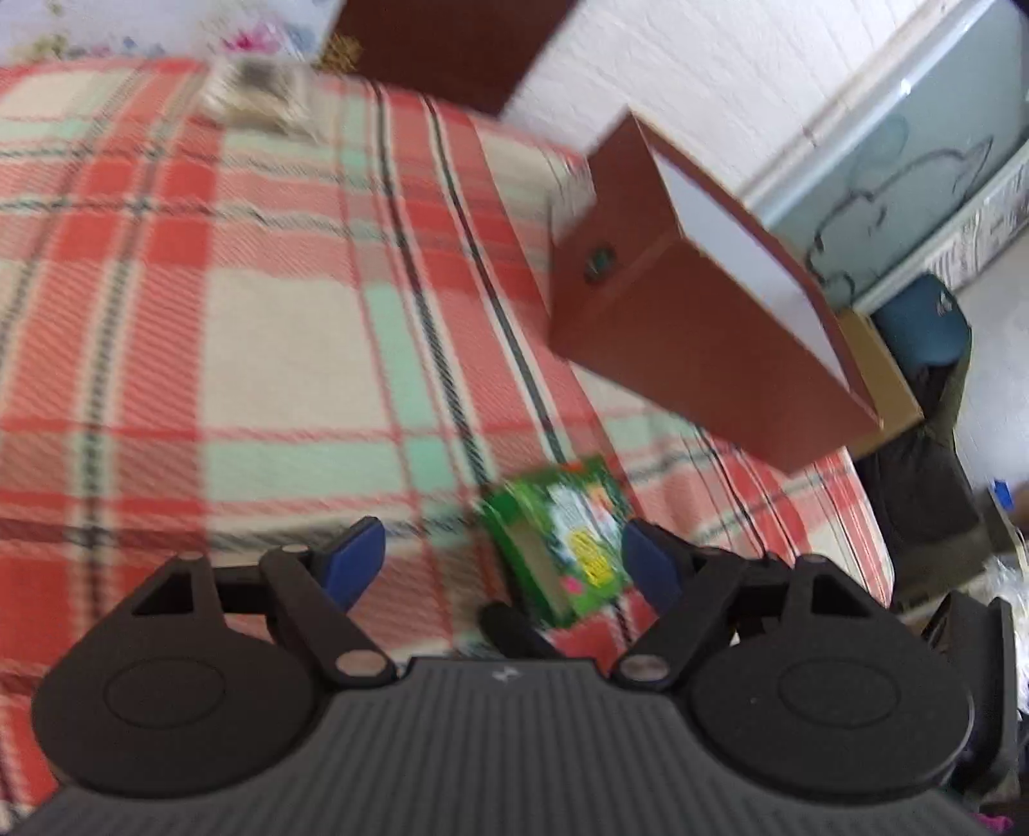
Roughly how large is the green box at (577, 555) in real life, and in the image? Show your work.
Physical size ~ 6.1 cm
Edges: (532, 470), (604, 606)
Size in the image = sqrt((604 - 532)**2 + (606 - 470)**2) = 154 px
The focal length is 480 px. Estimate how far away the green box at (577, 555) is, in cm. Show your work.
Depth = focal length * physical size / size in the image = 480 * 6.1 / 154 = 19.0 cm
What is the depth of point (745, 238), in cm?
36.9
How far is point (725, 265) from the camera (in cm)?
39.4
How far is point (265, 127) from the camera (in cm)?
22.9
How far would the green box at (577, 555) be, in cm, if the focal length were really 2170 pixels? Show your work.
Depth = focal length * physical size / size in the image = 2170 * 6.1 / 154 = 86.0 cm
